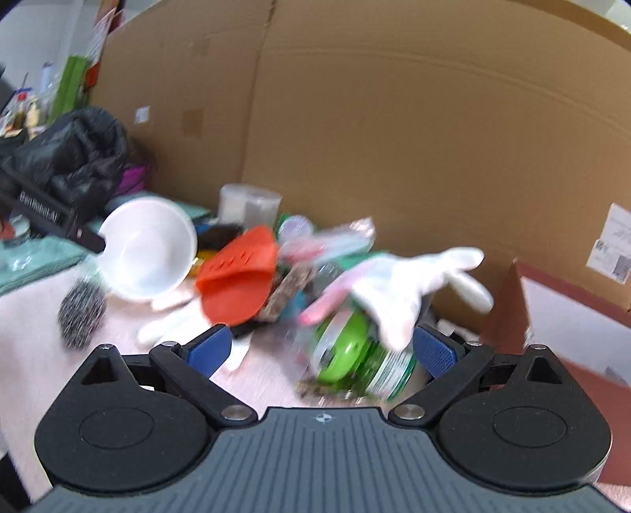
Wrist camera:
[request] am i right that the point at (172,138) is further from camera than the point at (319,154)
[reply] Yes
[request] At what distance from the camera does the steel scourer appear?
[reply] I'd estimate 196 millimeters.
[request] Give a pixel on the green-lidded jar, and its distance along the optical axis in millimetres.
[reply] (355,359), 209 millimeters
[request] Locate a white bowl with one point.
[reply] (148,247)
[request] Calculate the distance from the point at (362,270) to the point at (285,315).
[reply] About 101 millimeters apart.
